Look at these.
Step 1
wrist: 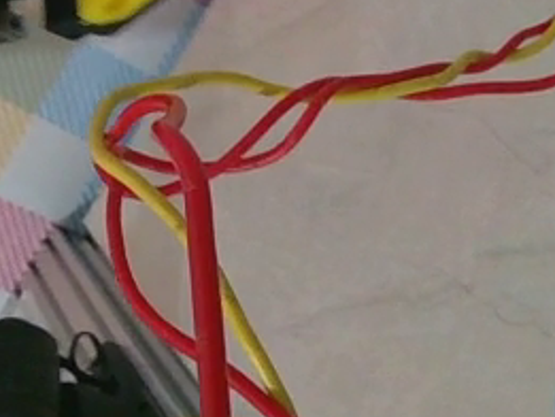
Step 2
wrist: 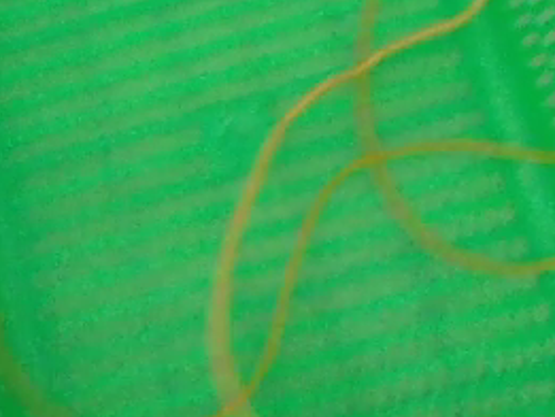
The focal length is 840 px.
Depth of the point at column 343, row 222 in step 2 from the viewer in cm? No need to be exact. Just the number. 30
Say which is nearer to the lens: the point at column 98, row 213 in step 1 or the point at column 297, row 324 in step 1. point at column 297, row 324 in step 1
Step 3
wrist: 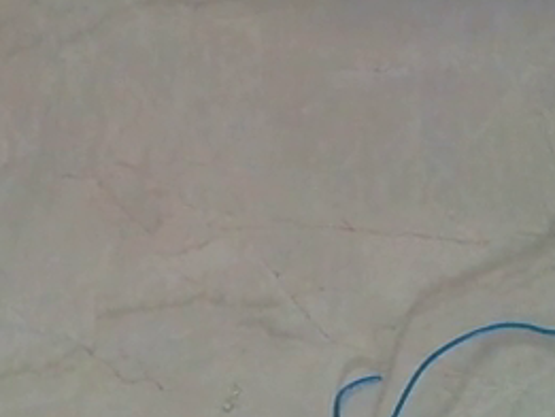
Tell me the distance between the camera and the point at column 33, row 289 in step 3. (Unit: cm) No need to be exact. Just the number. 46
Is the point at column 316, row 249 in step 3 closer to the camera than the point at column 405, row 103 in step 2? no
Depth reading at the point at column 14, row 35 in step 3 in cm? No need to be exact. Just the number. 56
